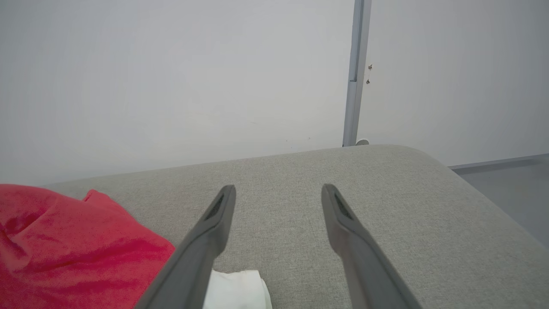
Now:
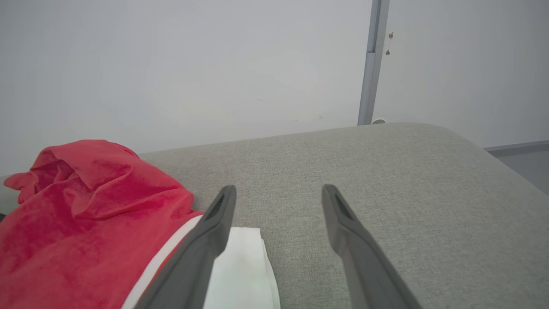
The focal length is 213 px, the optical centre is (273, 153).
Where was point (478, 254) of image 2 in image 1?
[431, 257]
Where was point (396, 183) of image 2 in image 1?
[369, 198]
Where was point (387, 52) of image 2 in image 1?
[367, 81]
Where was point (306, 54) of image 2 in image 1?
[295, 83]
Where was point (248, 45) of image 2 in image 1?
[244, 75]
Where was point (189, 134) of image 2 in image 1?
[187, 153]
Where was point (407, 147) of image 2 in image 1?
[381, 167]
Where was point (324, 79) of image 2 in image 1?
[311, 105]
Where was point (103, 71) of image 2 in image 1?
[111, 96]
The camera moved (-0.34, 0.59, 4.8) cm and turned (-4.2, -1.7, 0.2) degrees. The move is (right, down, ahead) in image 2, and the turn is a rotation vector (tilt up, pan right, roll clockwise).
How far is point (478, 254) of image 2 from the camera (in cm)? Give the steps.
In image 1: (431, 257)
Lens distortion: too large to triangulate
Depth by eye: about 17.9 cm
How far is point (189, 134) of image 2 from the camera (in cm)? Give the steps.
In image 1: (187, 153)
Lens distortion: small
Without the rotation = (187, 153) rotated by (4.2, 1.7, -0.2) degrees = (194, 138)
Disparity in x = 194 - 189 = 5 px, too small to triangulate
Depth by eye: about 56.1 cm
